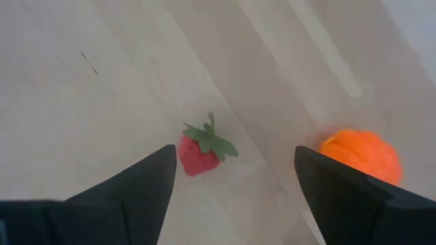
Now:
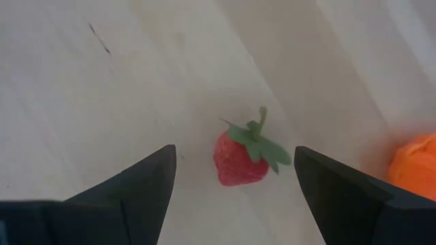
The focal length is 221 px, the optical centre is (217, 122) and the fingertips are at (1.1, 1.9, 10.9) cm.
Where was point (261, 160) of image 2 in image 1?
[211, 153]
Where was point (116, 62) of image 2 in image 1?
[102, 81]
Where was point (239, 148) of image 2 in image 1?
[195, 144]
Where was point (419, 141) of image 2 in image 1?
[334, 135]
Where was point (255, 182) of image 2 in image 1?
[210, 170]
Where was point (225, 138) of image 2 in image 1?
[185, 137]
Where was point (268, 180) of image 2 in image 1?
[219, 168]
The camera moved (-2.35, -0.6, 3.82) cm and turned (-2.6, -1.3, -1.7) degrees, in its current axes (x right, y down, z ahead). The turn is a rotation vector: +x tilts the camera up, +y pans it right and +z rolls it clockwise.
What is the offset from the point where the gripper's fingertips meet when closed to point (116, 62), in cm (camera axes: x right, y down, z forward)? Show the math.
In image 1: (102, 81)
Lens distortion: small
Without the rotation = (102, 81) rotated by (2.6, 1.3, 1.7) degrees = (109, 68)
Parallax in x = 109 - 116 = -7 px, too small to triangulate
Estimated depth ~ 13.8 cm
Right of the camera = (x - centre x) * depth / focal length = (116 - 217) * 13.8 / 221 = -6.3 cm
Down from the camera = (y - centre y) * depth / focal length = (62 - 122) * 13.8 / 221 = -3.7 cm
From the fingertips = (right, down, depth) - fingertips = (-6.3, -3.7, 13.8) - (1.1, 1.9, 10.9) = (-7.4, -5.6, 2.9) cm
Between the fingers? no
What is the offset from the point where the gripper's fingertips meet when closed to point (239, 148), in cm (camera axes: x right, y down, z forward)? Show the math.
In image 1: (195, 144)
Lens distortion: small
Without the rotation = (195, 144) rotated by (2.6, 1.3, 1.7) degrees = (200, 133)
Parallax in x = 200 - 239 = -39 px
Pixels from centre = 200 - 217 = -17 px
Depth = (focal length * move right - pixels from centre * move ahead) / parallax = (221 * (-2.35) - (-17) * 3.82) / (-39) = (-519.35 - (-64.94)) / (-39) = -454.41 / (-39) = 11.7 cm
Right of the camera = (x - centre x) * depth / focal length = (239 - 217) * 11.7 / 221 = 1.2 cm
Down from the camera = (y - centre y) * depth / focal length = (148 - 122) * 11.7 / 221 = 1.4 cm
From the fingertips = (right, down, depth) - fingertips = (1.2, 1.4, 11.7) - (1.1, 1.9, 10.9) = (0.1, -0.5, 0.8) cm
Between the fingers? maybe
